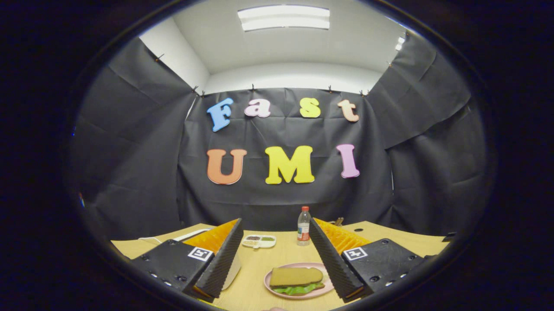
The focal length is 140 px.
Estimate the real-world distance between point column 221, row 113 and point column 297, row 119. 69.3 cm
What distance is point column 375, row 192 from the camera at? 93.0 cm
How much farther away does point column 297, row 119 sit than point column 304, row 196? 19.2 cm
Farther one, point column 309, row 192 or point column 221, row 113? point column 221, row 113
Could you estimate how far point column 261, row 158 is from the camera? 104.2 cm
